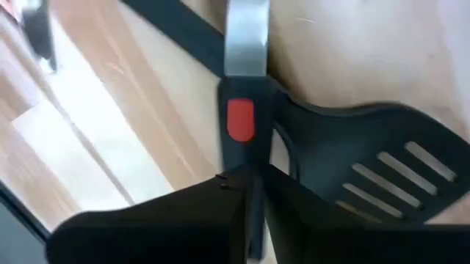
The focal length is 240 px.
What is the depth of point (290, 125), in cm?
13.2
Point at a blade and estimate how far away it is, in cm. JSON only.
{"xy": [247, 29], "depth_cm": 11.4}
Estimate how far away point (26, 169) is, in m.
0.187
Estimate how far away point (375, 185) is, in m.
0.141
